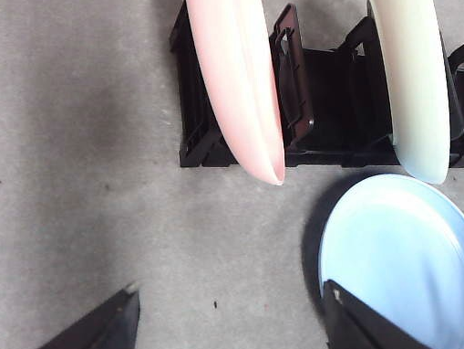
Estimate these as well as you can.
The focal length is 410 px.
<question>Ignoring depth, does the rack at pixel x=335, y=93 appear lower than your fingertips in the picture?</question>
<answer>No.</answer>
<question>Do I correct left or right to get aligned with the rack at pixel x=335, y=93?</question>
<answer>right</answer>
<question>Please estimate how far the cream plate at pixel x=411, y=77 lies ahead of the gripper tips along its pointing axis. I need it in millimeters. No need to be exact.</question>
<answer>179</answer>
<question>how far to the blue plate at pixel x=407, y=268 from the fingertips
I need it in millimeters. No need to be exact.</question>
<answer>322</answer>
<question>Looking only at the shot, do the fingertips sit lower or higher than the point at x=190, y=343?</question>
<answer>Higher.</answer>
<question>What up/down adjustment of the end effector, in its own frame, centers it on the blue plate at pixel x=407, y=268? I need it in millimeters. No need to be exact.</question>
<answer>down: 133</answer>
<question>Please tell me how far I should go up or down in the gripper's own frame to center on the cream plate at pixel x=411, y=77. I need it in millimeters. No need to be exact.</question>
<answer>up: 48</answer>
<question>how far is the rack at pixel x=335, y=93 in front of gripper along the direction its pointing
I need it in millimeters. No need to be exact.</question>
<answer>311</answer>
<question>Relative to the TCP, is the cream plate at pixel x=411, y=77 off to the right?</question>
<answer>Yes.</answer>
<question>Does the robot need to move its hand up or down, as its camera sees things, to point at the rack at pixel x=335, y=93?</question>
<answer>up</answer>
